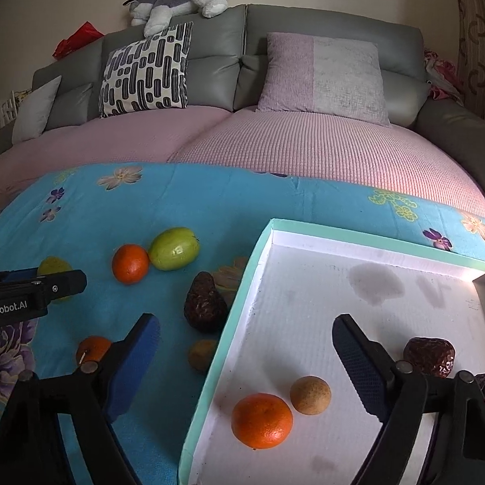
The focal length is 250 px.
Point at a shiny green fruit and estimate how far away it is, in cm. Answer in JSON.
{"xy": [175, 248], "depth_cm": 21.8}
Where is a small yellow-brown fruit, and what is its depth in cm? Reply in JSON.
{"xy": [310, 395], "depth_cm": 12.4}
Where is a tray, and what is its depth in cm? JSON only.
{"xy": [306, 274], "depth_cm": 21.9}
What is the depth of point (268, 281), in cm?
21.5
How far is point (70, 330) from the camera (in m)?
0.177
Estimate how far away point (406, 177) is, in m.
0.368
